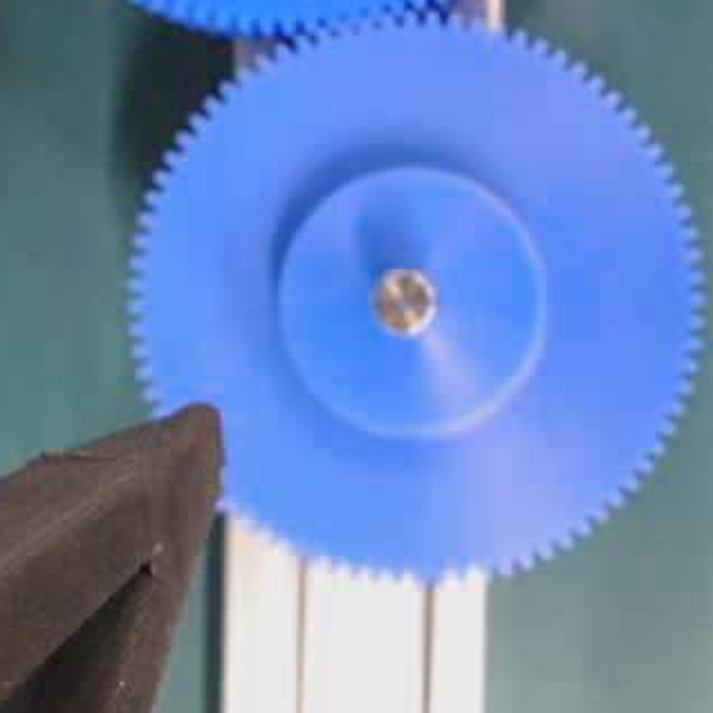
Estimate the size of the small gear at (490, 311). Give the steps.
True size ≈ 12.2 cm
Opposite edges: (137, 243), (696, 352)
Apparent size = √((696 − 137)² + (352 − 243)²) = 570 px
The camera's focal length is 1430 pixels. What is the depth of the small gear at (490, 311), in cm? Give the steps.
Distance = focal length × true size / apparent size = 1430 × 12.2 / 570 = 30.6 cm
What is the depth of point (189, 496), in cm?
15.3
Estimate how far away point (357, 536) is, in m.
0.305
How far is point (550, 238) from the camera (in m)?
0.300
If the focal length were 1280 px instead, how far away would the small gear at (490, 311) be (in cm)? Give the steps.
Distance = focal length × true size / apparent size = 1280 × 12.2 / 570 = 27.4 cm
